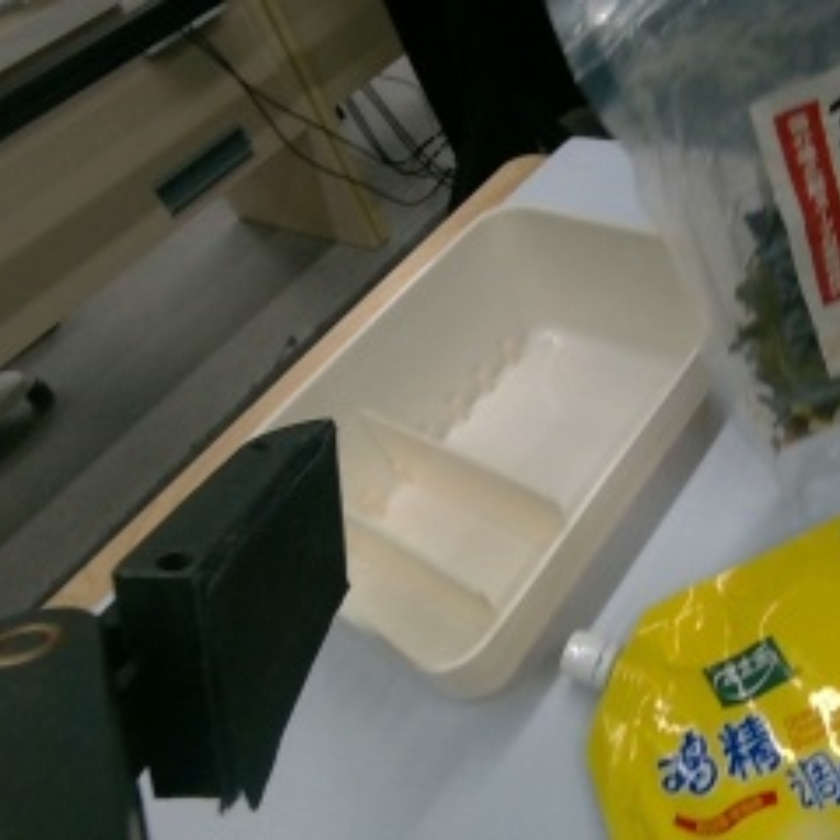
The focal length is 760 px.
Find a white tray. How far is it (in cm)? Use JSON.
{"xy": [512, 393], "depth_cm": 45.1}
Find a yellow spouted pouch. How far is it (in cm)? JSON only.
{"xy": [785, 726], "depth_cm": 28.7}
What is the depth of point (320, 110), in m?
1.580
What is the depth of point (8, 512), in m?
1.501
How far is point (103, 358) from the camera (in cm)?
179.3
